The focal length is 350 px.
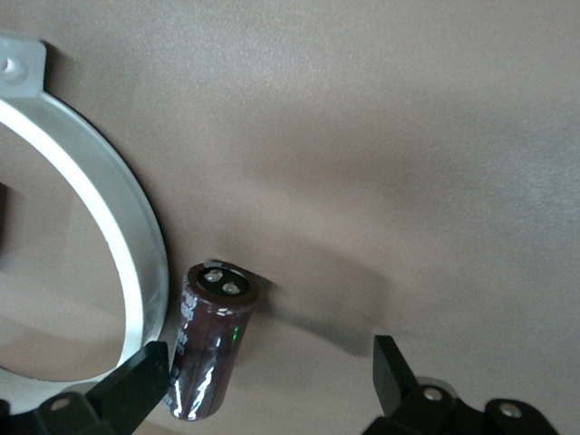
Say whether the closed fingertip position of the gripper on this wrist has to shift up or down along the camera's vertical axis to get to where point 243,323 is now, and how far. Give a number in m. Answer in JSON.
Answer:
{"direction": "up", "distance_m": 0.023}

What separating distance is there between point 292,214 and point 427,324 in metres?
0.074

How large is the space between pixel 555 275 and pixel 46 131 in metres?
0.195

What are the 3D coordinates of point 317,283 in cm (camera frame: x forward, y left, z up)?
(15.0, -1.1, -2.6)

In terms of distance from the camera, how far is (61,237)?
0.162 meters

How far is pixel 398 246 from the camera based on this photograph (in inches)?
5.49

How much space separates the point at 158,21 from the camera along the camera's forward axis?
0.128 meters

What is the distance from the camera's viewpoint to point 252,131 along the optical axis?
0.135 meters

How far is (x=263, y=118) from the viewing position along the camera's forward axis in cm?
13.3

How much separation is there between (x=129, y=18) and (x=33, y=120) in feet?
0.166

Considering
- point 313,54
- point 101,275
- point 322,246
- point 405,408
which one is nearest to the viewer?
point 405,408

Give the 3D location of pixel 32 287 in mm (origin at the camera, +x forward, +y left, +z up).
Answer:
(174, 130, -33)

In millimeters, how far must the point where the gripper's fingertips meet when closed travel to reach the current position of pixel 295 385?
21

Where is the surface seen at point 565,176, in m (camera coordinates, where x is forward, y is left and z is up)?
(0.123, -0.096, 0.016)

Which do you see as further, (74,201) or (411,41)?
(74,201)

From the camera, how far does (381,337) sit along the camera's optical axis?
5.72 inches

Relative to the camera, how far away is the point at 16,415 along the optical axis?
0.095 m

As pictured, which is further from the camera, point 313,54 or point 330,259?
point 330,259

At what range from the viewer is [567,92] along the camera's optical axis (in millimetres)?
115

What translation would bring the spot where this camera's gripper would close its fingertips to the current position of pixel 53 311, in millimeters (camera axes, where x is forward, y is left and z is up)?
(12, 111, 17)

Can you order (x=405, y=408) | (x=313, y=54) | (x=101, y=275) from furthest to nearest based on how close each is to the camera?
(x=101, y=275)
(x=313, y=54)
(x=405, y=408)

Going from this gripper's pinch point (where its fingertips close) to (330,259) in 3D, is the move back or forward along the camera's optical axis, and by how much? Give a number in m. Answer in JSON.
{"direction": "back", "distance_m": 0.019}

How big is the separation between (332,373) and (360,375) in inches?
0.51

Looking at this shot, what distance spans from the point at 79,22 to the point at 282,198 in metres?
0.102

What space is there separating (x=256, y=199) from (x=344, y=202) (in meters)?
0.035

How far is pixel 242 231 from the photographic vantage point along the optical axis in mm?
148

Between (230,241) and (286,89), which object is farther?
(230,241)
